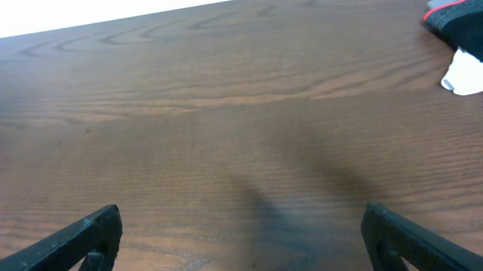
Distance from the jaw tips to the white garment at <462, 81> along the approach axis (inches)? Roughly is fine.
8 inches or so.
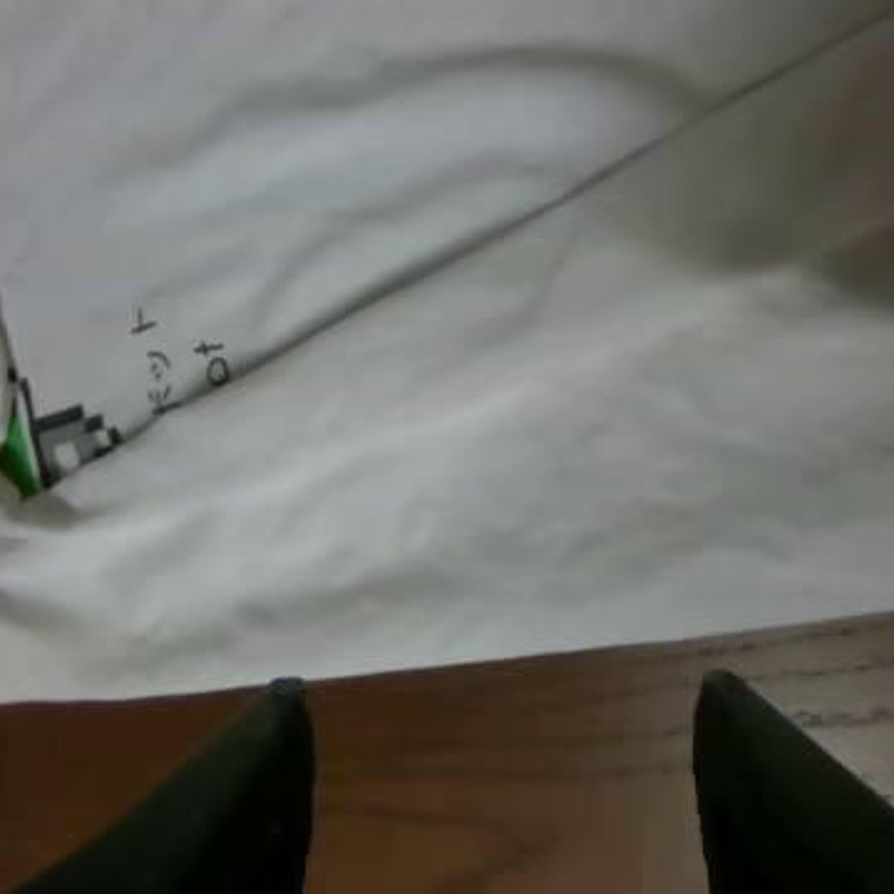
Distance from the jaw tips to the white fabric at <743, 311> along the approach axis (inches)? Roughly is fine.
4 inches or so.
